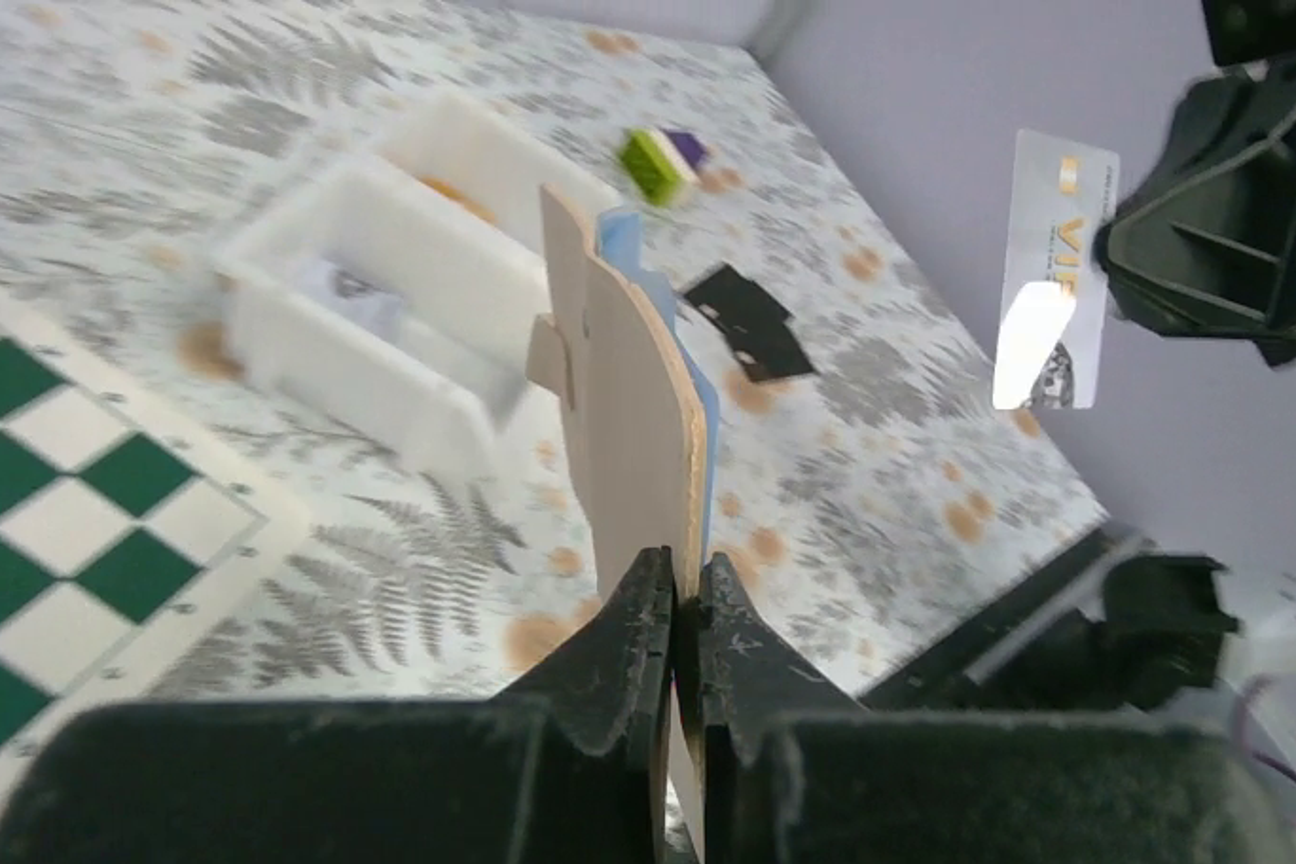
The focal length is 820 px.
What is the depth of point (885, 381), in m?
0.758
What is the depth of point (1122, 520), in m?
0.845
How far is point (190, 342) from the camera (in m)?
0.432
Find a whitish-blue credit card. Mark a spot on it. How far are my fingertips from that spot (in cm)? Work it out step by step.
Where the fingertips would meet: at (683, 566), depth ≈ 14.9 cm
Whitish-blue credit card: at (1067, 171), depth ≈ 25.7 cm
Ahead = object depth − fingertip depth = 25.7 − 14.9 = 10.8 cm
Right of the fingertips ≈ 12.0 cm
Down from the fingertips ≈ -11.1 cm
Distance = √(ahead² + right² + down²) = √(10.8² + 12.0² + (-11.1)²) = 19.6 cm
